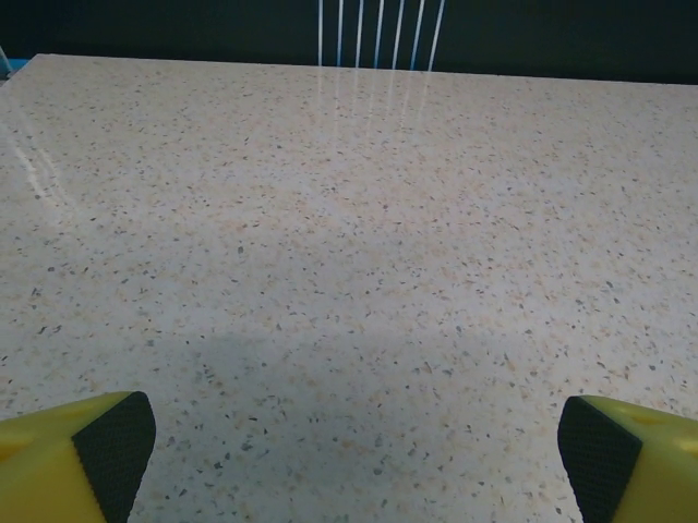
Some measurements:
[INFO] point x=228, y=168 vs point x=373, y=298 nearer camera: point x=373, y=298
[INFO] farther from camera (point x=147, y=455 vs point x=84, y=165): point x=84, y=165
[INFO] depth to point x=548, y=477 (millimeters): 169
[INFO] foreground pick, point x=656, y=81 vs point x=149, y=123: point x=149, y=123
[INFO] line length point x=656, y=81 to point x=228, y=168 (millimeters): 459
